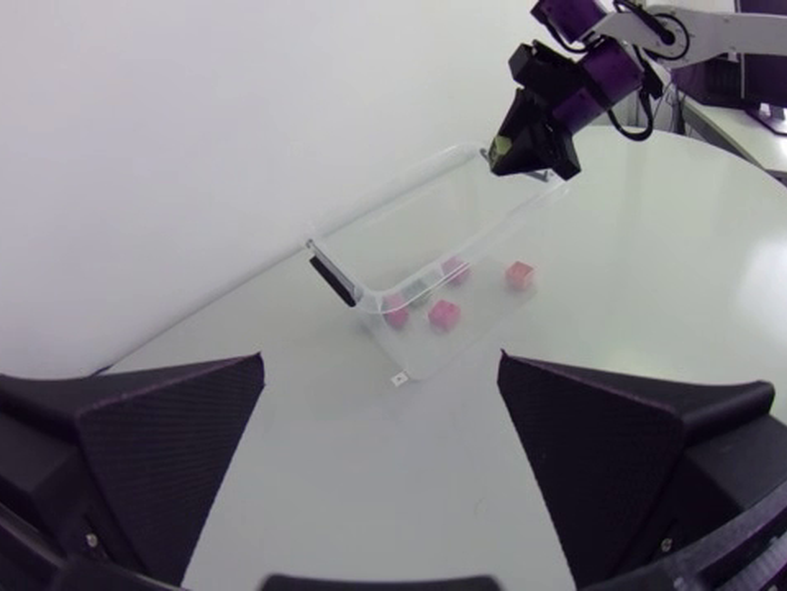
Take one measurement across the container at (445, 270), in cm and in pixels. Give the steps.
Real size ~ 23.9 cm
Opposite edges: (402, 176), (508, 314)
Apparent size = sqrt((508 - 402)**2 + (314 - 176)**2) = 174 px
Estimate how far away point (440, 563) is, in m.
0.27
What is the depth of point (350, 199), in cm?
75.8
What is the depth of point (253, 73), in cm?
54.2
